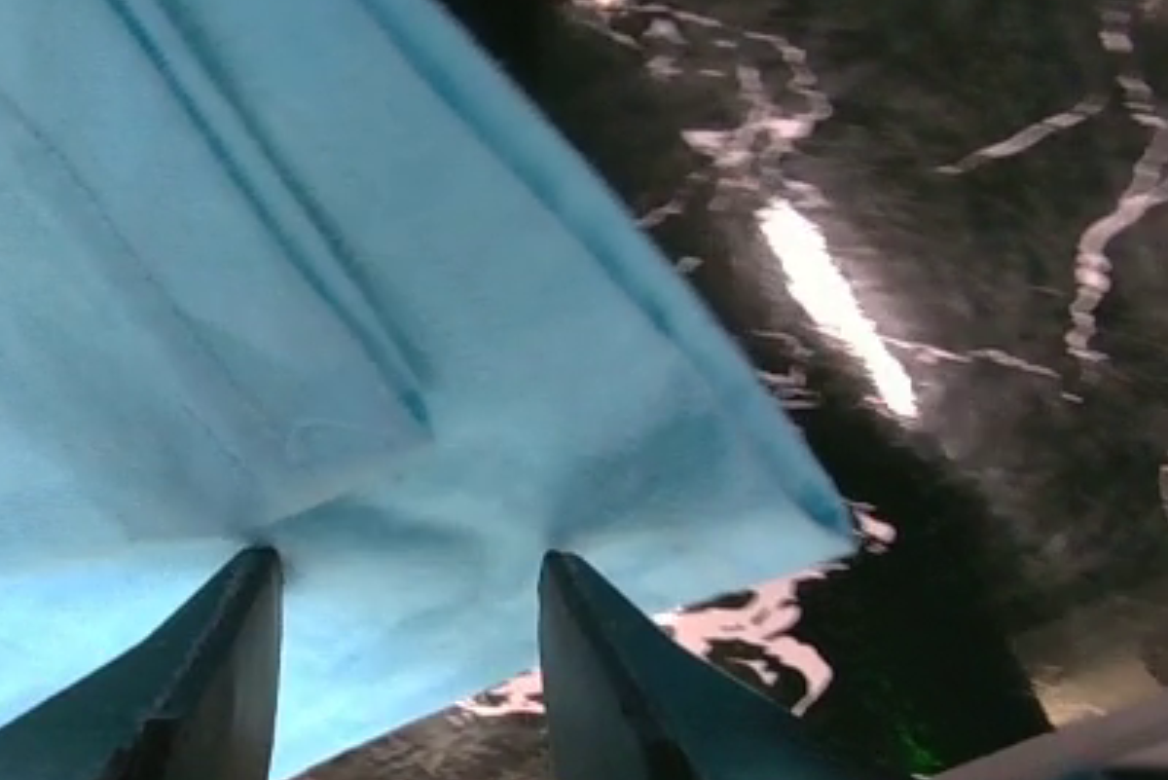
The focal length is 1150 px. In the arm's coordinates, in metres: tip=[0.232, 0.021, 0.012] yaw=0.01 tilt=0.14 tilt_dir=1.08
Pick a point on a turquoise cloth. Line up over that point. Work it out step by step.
Turquoise cloth: at (4, 217)
Spot straight below the gripper: (404, 552)
Offset right in the image ≈ -0.038 m
Offset up in the image ≈ 0.055 m
Image right, in the arm's axes = (cos(yaw), sin(yaw)) = (cos(0.01), sin(0.01)) = (1.000, 0.010)
Image up, in the arm's axes = (-sin(yaw), cos(yaw)) = (-0.010, 1.000)
Move = offset right × image right + offset up × image up = -0.038 × (1.000, 0.010) + 0.055 × (-0.010, 1.000) = (-0.039, 0.055) m
New position = tip + move = (0.232, 0.021) + (-0.039, 0.055) = (0.193, 0.076) m
Length of the move = √((-0.039)² + 0.055²) = 0.067 m
Lined up before moving (within 0.02 m)? 0.067 ≥ 0.02, so no
